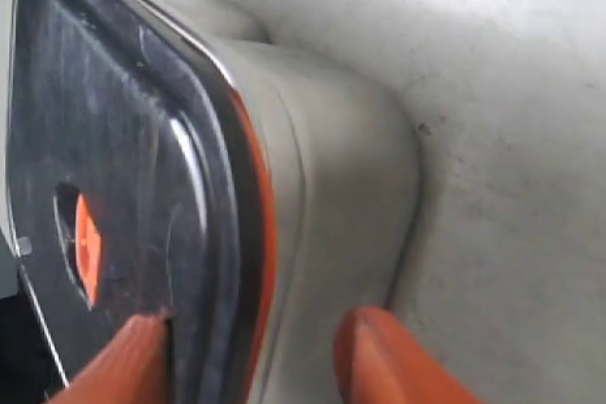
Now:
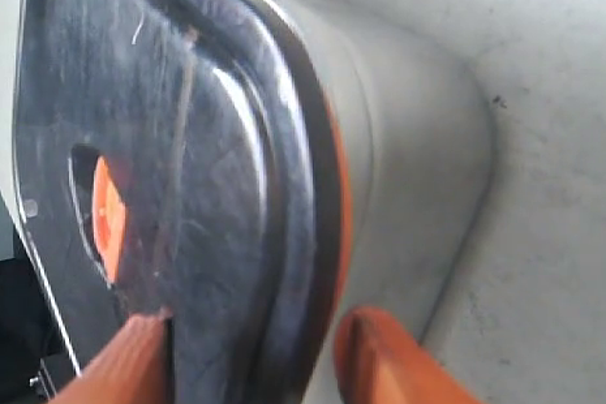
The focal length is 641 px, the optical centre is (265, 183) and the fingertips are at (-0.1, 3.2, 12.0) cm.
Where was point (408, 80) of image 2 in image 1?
[338, 115]
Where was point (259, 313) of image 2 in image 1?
[204, 322]
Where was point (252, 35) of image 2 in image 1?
[189, 87]
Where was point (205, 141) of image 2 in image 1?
[159, 177]
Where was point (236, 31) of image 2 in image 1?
[178, 84]
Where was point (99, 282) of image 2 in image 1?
[82, 306]
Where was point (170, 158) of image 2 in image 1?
[133, 192]
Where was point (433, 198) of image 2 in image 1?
[364, 215]
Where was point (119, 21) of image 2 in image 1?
[89, 74]
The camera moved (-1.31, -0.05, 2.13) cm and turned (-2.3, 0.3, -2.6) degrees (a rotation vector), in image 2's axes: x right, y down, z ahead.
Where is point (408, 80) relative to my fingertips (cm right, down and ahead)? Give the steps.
In image 1: (338, 115)
Lens distortion: small
Without the rotation = (338, 115) rotated by (2.3, -0.3, 2.6) degrees = (339, 92)
Parallax in x = 339 - 408 = -69 px
Pixels from centre = 339 - 265 = 74 px
Depth = (focal length * move right - pixels from centre * move ahead) / parallax = (641 * (-1.31) - 74 * 2.13) / (-69) = (-839.71 - 157.62) / (-69) = -997.33 / (-69) = 14.5 cm
Right of the camera = (x - centre x) * depth / focal length = (408 - 265) * 14.5 / 641 = 3.2 cm
Down from the camera = (y - centre y) * depth / focal length = (80 - 183) * 14.5 / 641 = -2.3 cm
From the fingertips = (right, down, depth) - fingertips = (3.2, -2.3, 14.5) - (-0.1, 3.2, 12.0) = (3.3, -5.5, 2.5) cm
Would the fingertips close on that exact spot? no
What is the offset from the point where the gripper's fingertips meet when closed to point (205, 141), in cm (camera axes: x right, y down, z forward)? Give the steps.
In image 1: (159, 177)
Lens distortion: small
Without the rotation = (159, 177) rotated by (2.3, -0.3, 2.6) degrees = (156, 146)
Parallax in x = 156 - 205 = -49 px
Pixels from centre = 156 - 265 = -109 px
Depth = (focal length * move right - pixels from centre * move ahead) / parallax = (641 * (-1.31) - (-109) * 2.13) / (-49) = (-839.71 - (-232.17)) / (-49) = -607.54 / (-49) = 12.4 cm
Right of the camera = (x - centre x) * depth / focal length = (205 - 265) * 12.4 / 641 = -1.2 cm
Down from the camera = (y - centre y) * depth / focal length = (141 - 183) * 12.4 / 641 = -0.8 cm
From the fingertips = (right, down, depth) - fingertips = (-1.2, -0.8, 12.4) - (-0.1, 3.2, 12.0) = (-1.1, -4.0, 0.4) cm
Would the fingertips close on that exact spot? no
